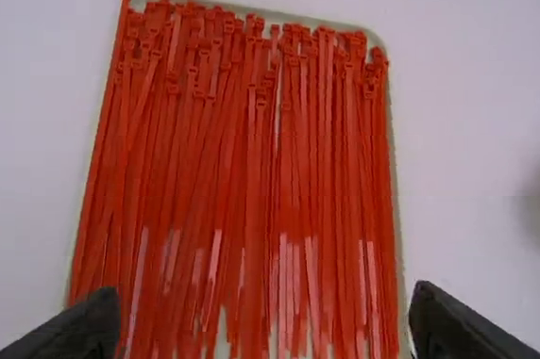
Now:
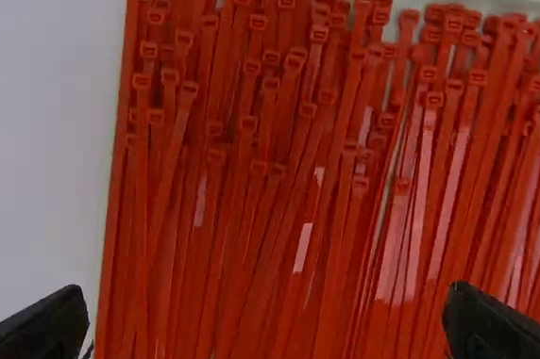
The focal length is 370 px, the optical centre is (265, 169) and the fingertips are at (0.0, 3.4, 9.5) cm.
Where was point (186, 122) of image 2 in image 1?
[154, 71]
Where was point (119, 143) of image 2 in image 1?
[111, 80]
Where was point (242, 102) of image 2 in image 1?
[188, 61]
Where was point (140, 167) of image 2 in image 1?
[124, 90]
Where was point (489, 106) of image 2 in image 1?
[322, 66]
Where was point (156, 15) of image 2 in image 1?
[137, 17]
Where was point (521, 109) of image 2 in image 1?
[338, 66]
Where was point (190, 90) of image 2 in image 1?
[156, 55]
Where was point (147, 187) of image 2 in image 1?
[129, 101]
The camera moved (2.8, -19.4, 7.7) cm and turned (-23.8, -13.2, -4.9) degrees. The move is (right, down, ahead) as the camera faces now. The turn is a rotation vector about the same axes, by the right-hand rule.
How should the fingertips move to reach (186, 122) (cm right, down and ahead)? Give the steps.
Match in image 1: (154, 71)
Lens distortion: small
With the camera's turn undone = (154, 71) rotated by (23.8, 13.2, 4.9) degrees = (246, -125)
Parallax in y = -125 - 122 = -247 px
Pixels from centre = -125 - 169 = -294 px
Depth = (focal length · move down - pixels from centre · move ahead) / parallax = (370 · (-19.4) - (-294) · 7.7) / (-247) = (-7178 - (-2263.8)) / (-247) = -4914.2 / (-247) = 19.9 cm
Right of the camera = (x - centre x) · depth / focal length = (186 - 265) · 19.9 / 370 = -4.2 cm
Down from the camera = (y - centre y) · depth / focal length = (122 - 169) · 19.9 / 370 = -2.5 cm
Offset = (right, down, depth) - fingertips = (-4.2, -2.5, 19.9) - (0.0, 3.4, 9.5) = (-4.2, -5.9, 10.4) cm
Is that point where the fingertips would close? no
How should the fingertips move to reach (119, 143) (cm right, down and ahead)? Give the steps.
Match in image 1: (111, 80)
Lens distortion: small
With the camera's turn undone = (111, 80) rotated by (23.8, 13.2, 4.9) degrees = (199, -111)
Parallax in y = -111 - 143 = -254 px
Pixels from centre = -111 - 169 = -280 px
Depth = (focal length · move down - pixels from centre · move ahead) / parallax = (370 · (-19.4) - (-280) · 7.7) / (-254) = (-7178 - (-2156)) / (-254) = -5022 / (-254) = 19.8 cm
Right of the camera = (x - centre x) · depth / focal length = (119 - 265) · 19.8 / 370 = -7.8 cm
Down from the camera = (y - centre y) · depth / focal length = (143 - 169) · 19.8 / 370 = -1.4 cm
Offset = (right, down, depth) - fingertips = (-7.8, -1.4, 19.8) - (0.0, 3.4, 9.5) = (-7.8, -4.8, 10.3) cm
Is that point where the fingertips would close? no
